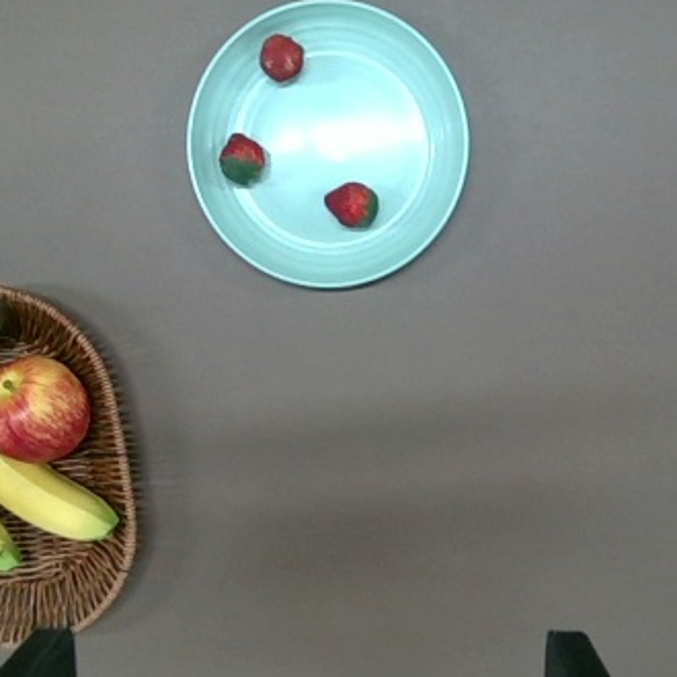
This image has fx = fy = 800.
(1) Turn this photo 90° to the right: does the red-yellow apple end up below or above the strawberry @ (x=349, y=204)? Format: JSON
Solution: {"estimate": "above"}
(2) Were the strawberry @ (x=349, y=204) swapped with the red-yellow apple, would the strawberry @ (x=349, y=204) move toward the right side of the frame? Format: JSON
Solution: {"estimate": "no"}
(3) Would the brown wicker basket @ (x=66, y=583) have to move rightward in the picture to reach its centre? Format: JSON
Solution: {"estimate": "yes"}
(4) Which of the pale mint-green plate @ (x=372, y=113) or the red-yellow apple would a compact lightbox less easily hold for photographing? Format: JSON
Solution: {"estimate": "the pale mint-green plate"}
